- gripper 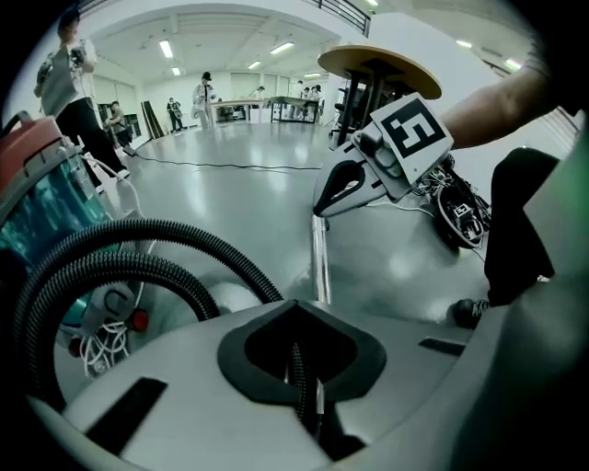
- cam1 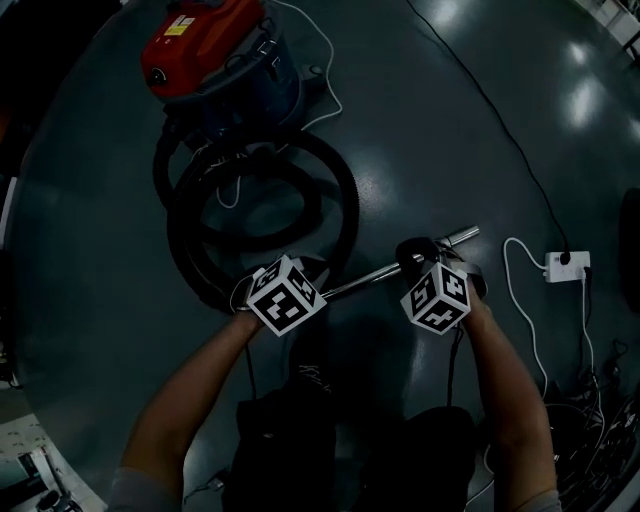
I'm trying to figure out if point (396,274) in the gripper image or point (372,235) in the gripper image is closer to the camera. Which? point (396,274) in the gripper image
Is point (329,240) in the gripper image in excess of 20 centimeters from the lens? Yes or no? yes
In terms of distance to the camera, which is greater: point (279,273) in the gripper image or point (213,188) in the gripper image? point (213,188) in the gripper image
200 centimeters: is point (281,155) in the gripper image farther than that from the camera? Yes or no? no
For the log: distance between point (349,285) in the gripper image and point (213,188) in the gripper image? 61.3 centimeters
